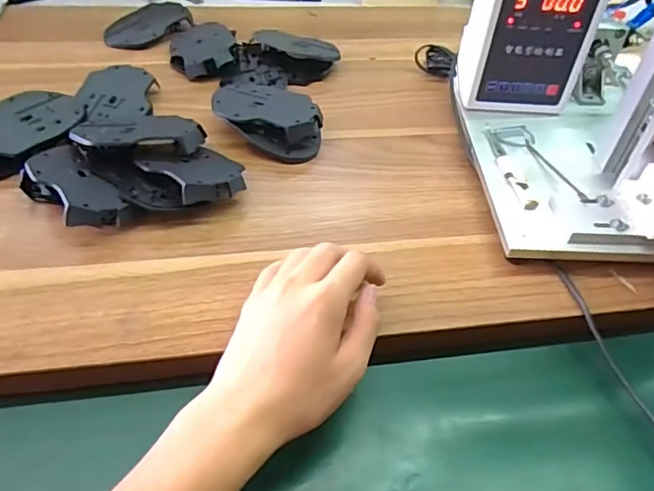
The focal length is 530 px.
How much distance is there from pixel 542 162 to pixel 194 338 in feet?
1.135

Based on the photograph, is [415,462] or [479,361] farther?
[479,361]

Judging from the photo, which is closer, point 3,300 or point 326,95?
point 3,300

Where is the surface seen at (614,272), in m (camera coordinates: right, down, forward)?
(0.233, 0.022, 0.432)

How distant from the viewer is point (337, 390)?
32.2 centimetres

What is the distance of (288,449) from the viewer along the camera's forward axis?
34.3 centimetres

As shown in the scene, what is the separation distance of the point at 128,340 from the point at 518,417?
0.902 ft

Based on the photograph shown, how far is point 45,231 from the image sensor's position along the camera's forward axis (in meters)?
0.445

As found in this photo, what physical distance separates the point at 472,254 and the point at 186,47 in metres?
0.433

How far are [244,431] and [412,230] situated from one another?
23.8 centimetres

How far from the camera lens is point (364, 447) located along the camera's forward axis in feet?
1.146

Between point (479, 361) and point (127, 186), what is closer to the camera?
point (479, 361)

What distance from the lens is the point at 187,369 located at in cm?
35.9

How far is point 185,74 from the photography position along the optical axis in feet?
2.057

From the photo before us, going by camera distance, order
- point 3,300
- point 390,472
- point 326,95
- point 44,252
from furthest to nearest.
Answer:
point 326,95 > point 44,252 > point 3,300 > point 390,472

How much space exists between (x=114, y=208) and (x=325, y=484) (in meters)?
0.261

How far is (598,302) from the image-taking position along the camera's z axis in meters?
0.412

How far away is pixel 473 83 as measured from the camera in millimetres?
541

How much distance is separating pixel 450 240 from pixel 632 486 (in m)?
0.215

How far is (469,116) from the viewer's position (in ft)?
1.797

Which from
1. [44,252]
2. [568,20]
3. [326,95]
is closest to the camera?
[44,252]

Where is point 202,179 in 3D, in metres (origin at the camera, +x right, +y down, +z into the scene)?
(-0.104, -0.055, 0.445)

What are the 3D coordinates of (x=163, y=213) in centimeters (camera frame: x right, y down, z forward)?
(-13.6, -2.7, 44.3)
